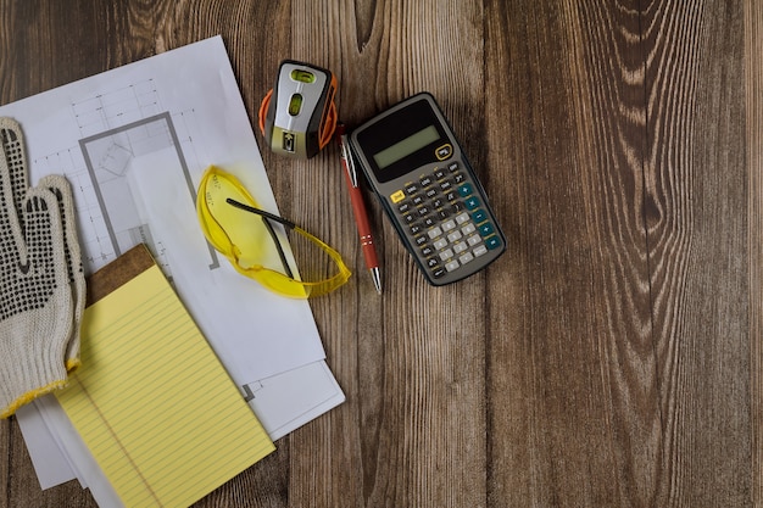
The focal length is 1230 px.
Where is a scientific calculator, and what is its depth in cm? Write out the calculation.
Position in the image: (428, 190)
Edges: (386, 110), (472, 273)
Apparent size = sqrt((472 - 386)**2 + (273 - 110)**2) = 184 px
Physical size ~ 14.8 cm
Depth = focal length * physical size / apparent size = 1230 * 14.8 / 184 = 98.9 cm
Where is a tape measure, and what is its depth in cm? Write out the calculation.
Position in the image: (299, 110)
Edges: (290, 156), (307, 63)
Apparent size = sqrt((307 - 290)**2 + (156 - 63)**2) = 95 px
Physical size ~ 7.3 cm
Depth = focal length * physical size / apparent size = 1230 * 7.3 / 95 = 94.5 cm
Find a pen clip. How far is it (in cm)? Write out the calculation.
Position in the image: (347, 160)
Edges: (343, 134), (356, 186)
Apparent size = sqrt((356 - 343)**2 + (186 - 134)**2) = 54 px
Physical size ~ 4.4 cm
Depth = focal length * physical size / apparent size = 1230 * 4.4 / 54 = 100.2 cm
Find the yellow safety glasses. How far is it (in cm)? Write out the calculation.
Position in the image: (256, 238)
Edges: (199, 189), (324, 294)
Apparent size = sqrt((324 - 199)**2 + (294 - 189)**2) = 163 px
Physical size ~ 13.4 cm
Depth = focal length * physical size / apparent size = 1230 * 13.4 / 163 = 101.1 cm
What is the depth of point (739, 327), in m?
1.013
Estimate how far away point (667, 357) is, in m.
1.008
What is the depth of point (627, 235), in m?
1.010
